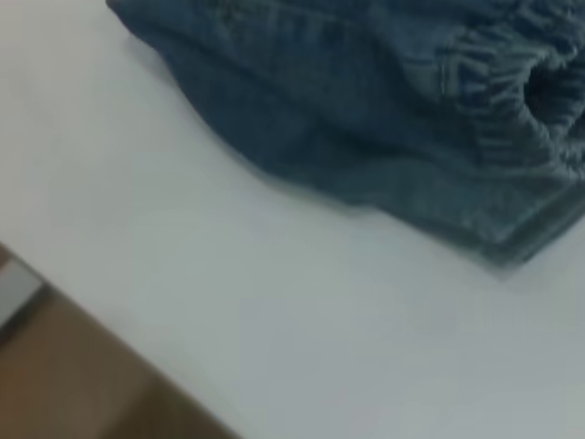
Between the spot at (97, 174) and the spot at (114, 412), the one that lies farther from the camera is the spot at (114, 412).
